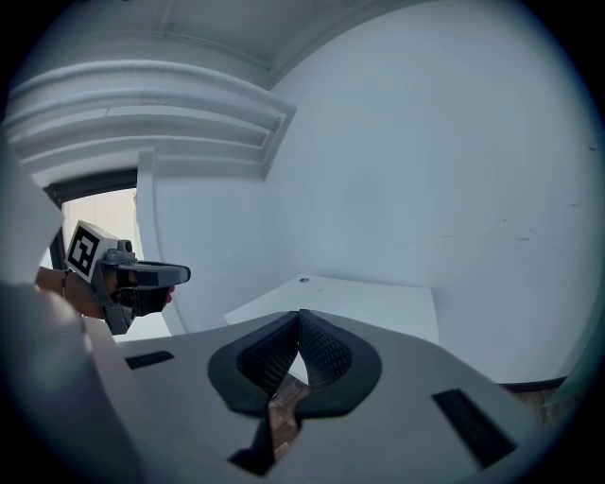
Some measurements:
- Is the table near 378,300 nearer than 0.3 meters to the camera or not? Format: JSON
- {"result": false}
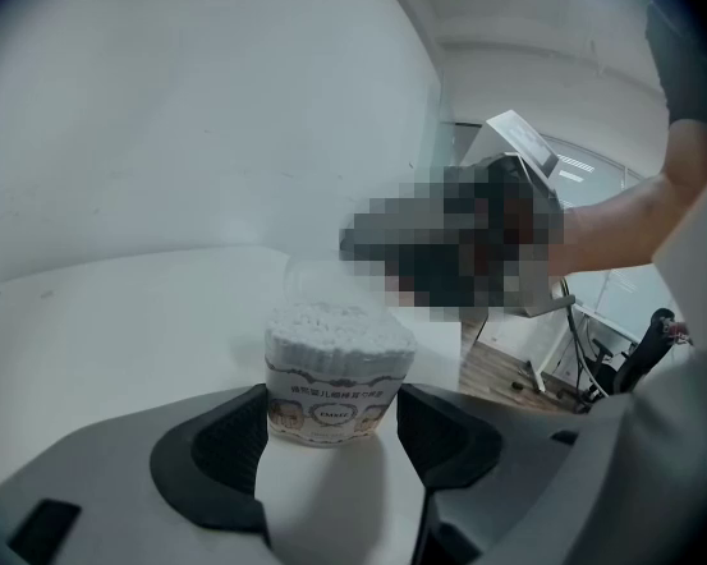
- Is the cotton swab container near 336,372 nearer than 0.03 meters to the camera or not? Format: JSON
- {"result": false}
